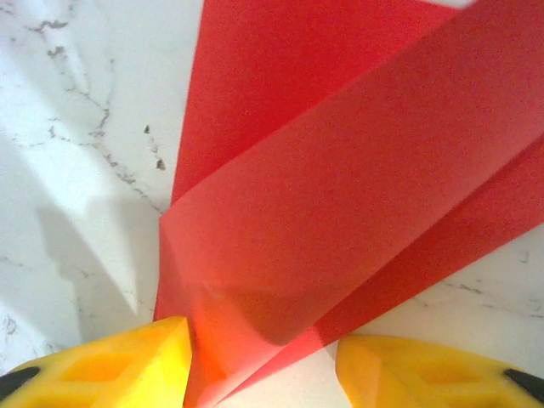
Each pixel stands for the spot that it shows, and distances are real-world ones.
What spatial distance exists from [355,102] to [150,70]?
5.4cm

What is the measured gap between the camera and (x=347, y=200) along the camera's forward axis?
2.65 inches

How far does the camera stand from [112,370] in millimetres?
72

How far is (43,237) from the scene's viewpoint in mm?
125

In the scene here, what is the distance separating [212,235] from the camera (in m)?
0.082

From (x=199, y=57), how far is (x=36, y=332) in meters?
0.147

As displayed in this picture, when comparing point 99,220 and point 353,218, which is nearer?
point 353,218

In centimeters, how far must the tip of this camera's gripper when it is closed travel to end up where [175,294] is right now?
3.0

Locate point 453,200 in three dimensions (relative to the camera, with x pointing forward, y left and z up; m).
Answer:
(0.061, -0.033, 0.001)

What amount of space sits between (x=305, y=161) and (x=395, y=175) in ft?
0.058

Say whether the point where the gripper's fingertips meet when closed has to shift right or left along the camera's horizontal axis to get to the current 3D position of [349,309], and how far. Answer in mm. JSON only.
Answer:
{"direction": "right", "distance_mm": 18}

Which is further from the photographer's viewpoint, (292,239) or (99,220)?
(99,220)

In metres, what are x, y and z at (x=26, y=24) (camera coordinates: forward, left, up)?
(0.096, 0.071, 0.053)

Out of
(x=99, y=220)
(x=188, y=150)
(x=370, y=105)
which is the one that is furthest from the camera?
(x=99, y=220)

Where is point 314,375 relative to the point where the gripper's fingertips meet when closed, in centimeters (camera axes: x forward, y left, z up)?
(0.3, -1.2, -1.3)

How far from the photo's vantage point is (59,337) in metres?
0.144

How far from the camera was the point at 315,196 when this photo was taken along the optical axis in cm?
7.0

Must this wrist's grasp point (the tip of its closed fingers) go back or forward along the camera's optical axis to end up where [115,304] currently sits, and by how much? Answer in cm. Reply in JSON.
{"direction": "forward", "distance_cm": 2.8}

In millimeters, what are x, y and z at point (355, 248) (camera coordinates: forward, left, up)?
(70, -17, -9)

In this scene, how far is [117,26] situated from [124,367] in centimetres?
8.2

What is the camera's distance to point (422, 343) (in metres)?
0.076

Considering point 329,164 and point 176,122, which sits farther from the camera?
point 176,122

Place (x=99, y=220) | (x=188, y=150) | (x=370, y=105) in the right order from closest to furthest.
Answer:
(x=370, y=105) < (x=188, y=150) < (x=99, y=220)

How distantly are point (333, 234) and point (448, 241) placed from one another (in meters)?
0.022

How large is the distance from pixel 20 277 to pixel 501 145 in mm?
172

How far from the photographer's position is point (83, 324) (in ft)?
0.436

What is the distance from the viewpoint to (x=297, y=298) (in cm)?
7.8
